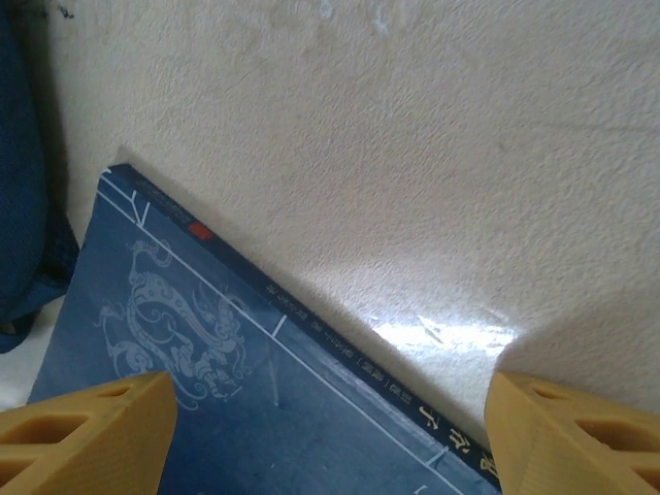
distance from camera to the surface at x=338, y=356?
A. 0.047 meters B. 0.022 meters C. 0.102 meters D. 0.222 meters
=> C.
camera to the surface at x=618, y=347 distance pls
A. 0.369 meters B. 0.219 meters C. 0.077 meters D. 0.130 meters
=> C.
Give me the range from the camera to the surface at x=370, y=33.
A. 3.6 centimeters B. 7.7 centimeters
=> B.
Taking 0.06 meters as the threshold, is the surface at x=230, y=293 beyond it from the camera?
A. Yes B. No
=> A.
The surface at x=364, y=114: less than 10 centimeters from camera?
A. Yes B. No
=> A.
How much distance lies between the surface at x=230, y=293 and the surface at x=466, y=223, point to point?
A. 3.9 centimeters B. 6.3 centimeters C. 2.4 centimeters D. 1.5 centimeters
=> B.
